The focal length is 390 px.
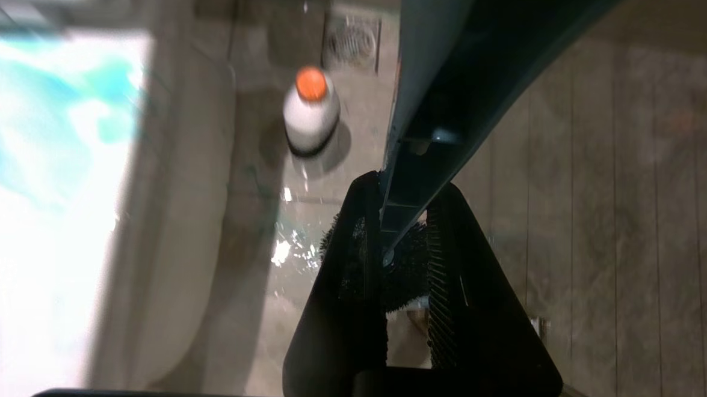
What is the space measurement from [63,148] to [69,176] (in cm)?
1.8

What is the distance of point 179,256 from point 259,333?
7.45 inches

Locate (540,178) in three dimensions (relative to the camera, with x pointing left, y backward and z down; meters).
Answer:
(-0.327, -0.672, -0.036)

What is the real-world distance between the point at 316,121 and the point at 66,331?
296 millimetres

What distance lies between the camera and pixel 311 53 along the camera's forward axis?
0.68m

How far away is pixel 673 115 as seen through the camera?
71.3 cm

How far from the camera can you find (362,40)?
69.7 centimetres

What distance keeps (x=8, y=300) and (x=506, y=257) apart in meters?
0.62

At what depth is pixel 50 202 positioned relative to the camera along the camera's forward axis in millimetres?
238

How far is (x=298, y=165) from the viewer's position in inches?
25.55

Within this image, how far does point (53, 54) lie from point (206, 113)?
305 mm

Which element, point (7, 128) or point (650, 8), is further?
point (650, 8)

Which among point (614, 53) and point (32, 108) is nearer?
point (32, 108)

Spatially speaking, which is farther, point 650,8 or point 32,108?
point 650,8

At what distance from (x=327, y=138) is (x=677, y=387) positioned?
2.366 ft

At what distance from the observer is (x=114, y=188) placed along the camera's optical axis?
0.24m

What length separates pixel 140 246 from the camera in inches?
10.36

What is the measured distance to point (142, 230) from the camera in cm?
26.4

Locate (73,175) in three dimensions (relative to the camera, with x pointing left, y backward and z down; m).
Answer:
(0.169, -0.241, -0.014)

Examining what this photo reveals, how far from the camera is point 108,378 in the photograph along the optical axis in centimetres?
24.4

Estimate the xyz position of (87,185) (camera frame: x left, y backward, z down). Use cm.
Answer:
(16.1, -24.1, -0.8)
